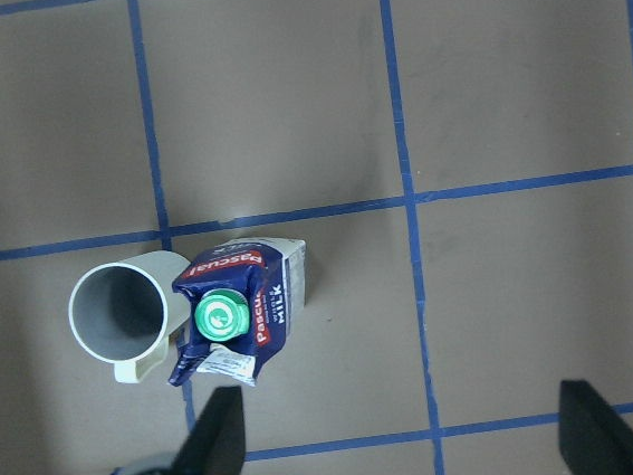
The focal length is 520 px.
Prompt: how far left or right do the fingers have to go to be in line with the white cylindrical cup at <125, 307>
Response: Left: 23.4cm

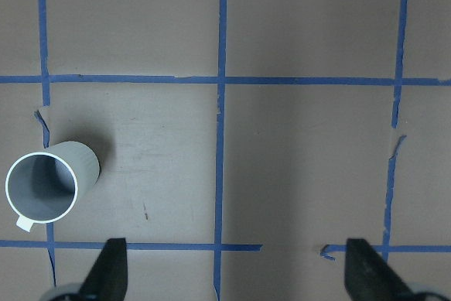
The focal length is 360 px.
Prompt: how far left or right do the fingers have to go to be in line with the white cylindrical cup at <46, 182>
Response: Left: 22.8cm

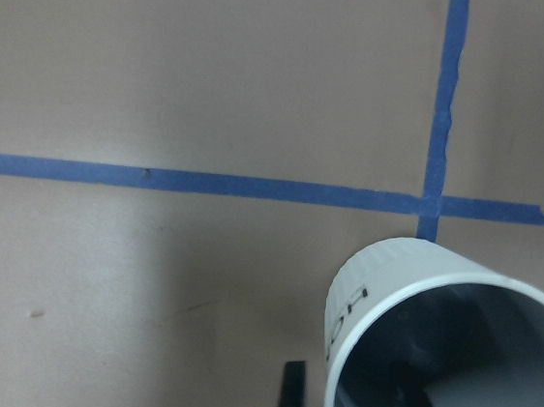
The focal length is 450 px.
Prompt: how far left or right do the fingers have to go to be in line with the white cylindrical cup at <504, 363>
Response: Right: 6.4cm

